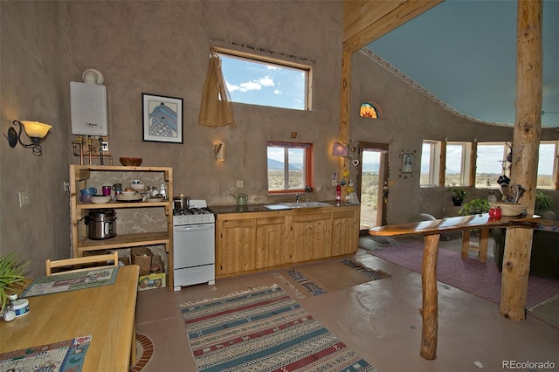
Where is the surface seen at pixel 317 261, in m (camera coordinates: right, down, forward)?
(0.62, 1.23, 4.27)

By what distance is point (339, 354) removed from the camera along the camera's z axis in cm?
215

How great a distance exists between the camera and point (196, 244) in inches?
130

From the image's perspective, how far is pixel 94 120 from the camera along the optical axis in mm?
3158

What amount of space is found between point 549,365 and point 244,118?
4.26m

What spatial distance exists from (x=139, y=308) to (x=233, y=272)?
118 cm

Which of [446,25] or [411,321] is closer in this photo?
[411,321]

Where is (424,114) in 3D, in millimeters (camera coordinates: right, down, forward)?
(3564, -1755, 6461)

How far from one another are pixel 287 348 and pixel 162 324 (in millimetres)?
1257

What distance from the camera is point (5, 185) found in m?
1.80

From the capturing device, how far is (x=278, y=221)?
384cm

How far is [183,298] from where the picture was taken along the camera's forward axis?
3.09 meters

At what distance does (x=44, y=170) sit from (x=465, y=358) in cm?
405

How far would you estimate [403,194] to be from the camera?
20.5 feet

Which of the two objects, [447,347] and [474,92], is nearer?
[447,347]

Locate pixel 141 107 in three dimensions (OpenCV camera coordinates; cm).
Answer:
(-187, -106, 355)

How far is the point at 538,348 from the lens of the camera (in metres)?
2.25

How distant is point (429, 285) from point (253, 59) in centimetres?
406

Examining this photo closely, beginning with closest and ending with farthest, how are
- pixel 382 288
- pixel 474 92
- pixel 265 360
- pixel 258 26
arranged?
pixel 265 360, pixel 382 288, pixel 258 26, pixel 474 92

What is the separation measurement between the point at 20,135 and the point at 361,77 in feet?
18.2

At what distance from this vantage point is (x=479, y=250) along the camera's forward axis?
4.39 metres

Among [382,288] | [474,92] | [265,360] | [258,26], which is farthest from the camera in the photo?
[474,92]

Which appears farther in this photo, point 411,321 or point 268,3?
point 268,3
